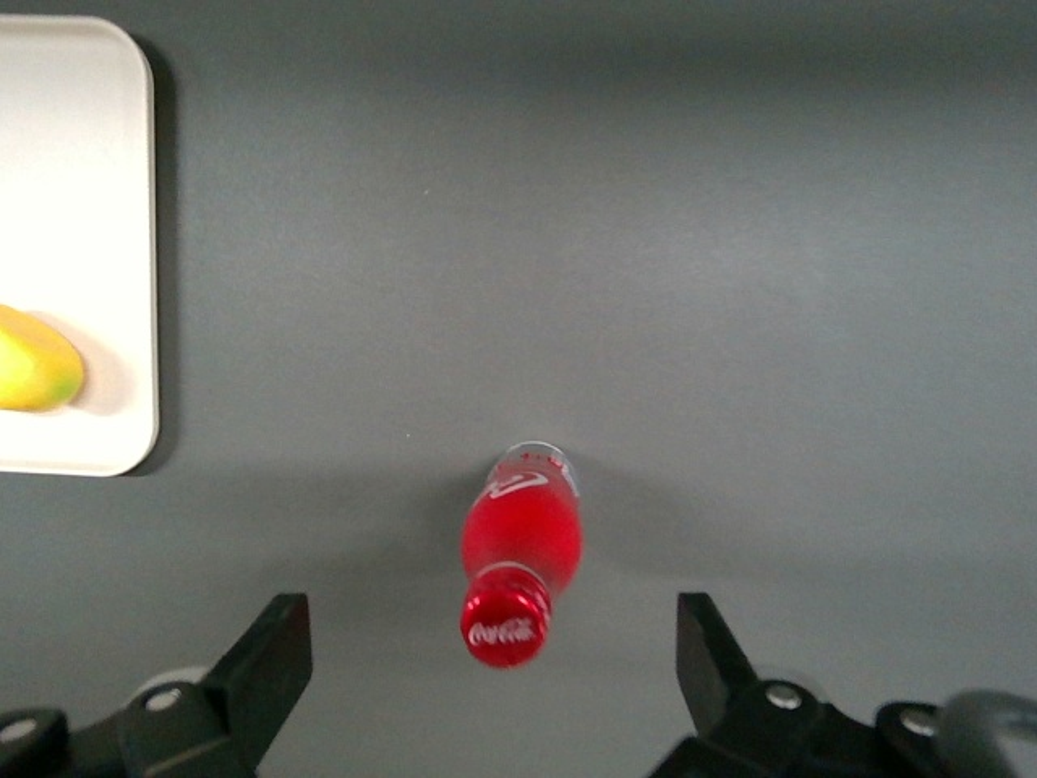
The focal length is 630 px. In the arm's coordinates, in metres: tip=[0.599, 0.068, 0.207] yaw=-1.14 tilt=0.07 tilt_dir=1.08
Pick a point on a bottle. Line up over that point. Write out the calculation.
Bottle: pixel (520, 535)
Where the gripper would land: (514, 504)
Gap right in the picture ≈ 0.004 m
Gap up in the picture ≈ -0.007 m
Picture right, in the arm's axes = (cos(yaw), sin(yaw)) = (cos(-1.14), sin(-1.14)) = (0.418, -0.909)
Picture up, in the arm's axes = (-sin(yaw), cos(yaw)) = (0.909, 0.418)
Move = gap right · picture right + gap up · picture up = 0.004 · (0.418, -0.909) + (-0.007) · (0.909, 0.418) = (-0.005, -0.007) m
Goal = tip + move = (0.599, 0.068) + (-0.005, -0.007) = (0.594, 0.061) m
Distance to move = √((-0.005)² + (-0.007)²) = 0.009 m
Lined up to begin with (within 0.02 m)? 0.009 < 0.02, so yes
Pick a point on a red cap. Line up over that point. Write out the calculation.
Red cap: pixel (506, 616)
Where the gripper would land: (514, 504)
Gap right in the picture ≈ 0.001 m
Gap up in the picture ≈ -0.018 m
Picture right, in the arm's axes = (cos(yaw), sin(yaw)) = (cos(-1.14), sin(-1.14)) = (0.418, -0.909)
Picture up, in the arm's axes = (-sin(yaw), cos(yaw)) = (0.909, 0.418)
Move = gap right · picture right + gap up · picture up = 0.001 · (0.418, -0.909) + (-0.018) · (0.909, 0.418) = (-0.016, -0.008) m
Goal = tip + move = (0.599, 0.068) + (-0.016, -0.008) = (0.583, 0.060) m
Distance to move = √((-0.016)² + (-0.008)²) = 0.018 m
Lined up to begin with (within 0.02 m)? 0.018 < 0.02, so yes
